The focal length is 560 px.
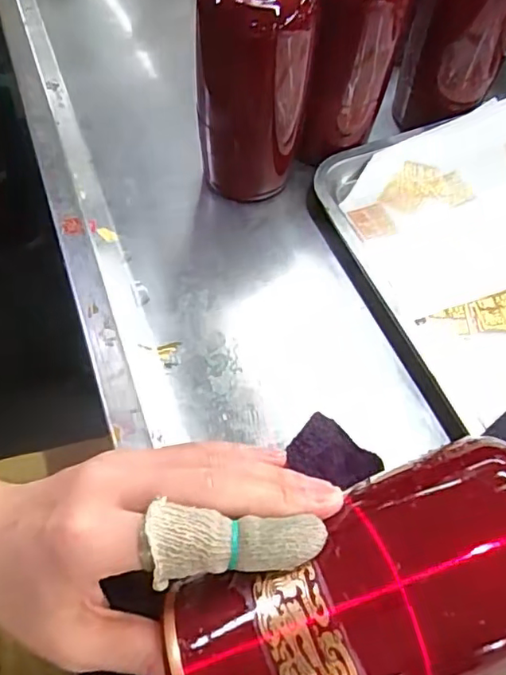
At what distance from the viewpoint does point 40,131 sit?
49.6 centimetres

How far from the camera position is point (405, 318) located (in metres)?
0.402

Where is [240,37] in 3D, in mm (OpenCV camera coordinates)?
(-8, -202, 362)

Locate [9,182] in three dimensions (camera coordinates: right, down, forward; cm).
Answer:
(-46.4, -29.5, 103.6)

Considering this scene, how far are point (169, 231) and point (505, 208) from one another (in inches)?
11.08

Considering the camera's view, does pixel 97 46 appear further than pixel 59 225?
Yes

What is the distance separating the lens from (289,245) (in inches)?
17.37

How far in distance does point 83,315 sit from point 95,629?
0.728 feet

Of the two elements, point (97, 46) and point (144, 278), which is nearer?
point (144, 278)

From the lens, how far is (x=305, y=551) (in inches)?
8.53

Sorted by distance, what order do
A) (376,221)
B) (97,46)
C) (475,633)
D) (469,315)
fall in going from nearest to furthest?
(475,633) → (469,315) → (376,221) → (97,46)

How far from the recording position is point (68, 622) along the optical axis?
0.234m

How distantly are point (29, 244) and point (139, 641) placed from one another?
41.75 inches

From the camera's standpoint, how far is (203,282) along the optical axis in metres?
0.423

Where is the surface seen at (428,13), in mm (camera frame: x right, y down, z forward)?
(150, -277, 462)

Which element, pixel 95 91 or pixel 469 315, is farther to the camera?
pixel 95 91

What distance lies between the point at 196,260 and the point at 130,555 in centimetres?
25.8

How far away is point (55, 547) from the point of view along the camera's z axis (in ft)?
0.725

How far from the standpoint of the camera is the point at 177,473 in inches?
9.22

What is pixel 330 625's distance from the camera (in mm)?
206

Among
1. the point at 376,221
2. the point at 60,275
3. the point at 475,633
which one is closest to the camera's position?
the point at 475,633

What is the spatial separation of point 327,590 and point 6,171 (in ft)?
3.362

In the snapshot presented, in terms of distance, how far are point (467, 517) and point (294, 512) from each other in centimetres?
6.8
